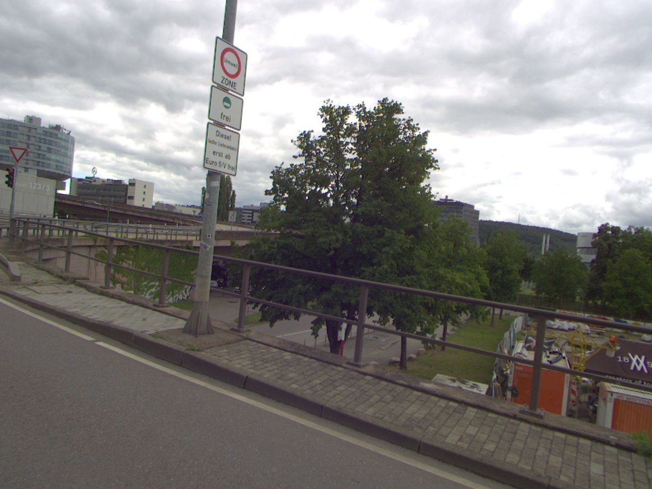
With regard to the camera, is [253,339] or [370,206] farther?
[253,339]

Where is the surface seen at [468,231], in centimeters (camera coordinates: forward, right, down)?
(3534, 1070, -92)

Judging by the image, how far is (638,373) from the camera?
2247 centimetres

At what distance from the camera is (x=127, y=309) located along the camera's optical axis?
25.9ft

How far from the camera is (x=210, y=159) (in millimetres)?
6122

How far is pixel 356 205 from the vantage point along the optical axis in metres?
22.3

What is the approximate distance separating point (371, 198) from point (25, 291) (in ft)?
44.5

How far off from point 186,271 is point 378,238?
2955 centimetres

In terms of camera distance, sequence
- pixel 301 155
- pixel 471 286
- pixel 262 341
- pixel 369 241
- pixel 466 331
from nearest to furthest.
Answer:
pixel 369 241 < pixel 301 155 < pixel 471 286 < pixel 262 341 < pixel 466 331

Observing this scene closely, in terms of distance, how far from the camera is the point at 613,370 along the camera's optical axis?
897 inches

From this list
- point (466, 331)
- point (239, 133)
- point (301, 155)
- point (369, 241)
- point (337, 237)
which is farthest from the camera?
point (466, 331)

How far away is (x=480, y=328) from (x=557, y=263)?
863 inches

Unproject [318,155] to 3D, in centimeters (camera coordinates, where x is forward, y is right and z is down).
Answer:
(2164, -33, -394)

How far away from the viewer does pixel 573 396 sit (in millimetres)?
20905

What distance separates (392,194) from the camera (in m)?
20.9

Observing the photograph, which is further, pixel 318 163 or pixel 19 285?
pixel 318 163

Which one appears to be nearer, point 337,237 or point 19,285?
point 19,285

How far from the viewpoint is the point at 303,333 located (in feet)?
129

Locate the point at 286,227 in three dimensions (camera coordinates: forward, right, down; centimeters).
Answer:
(1983, -167, -70)

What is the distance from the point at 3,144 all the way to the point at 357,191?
17639mm

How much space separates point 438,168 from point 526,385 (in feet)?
33.8

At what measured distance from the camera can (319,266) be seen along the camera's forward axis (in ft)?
68.5

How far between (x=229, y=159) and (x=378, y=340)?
3514cm
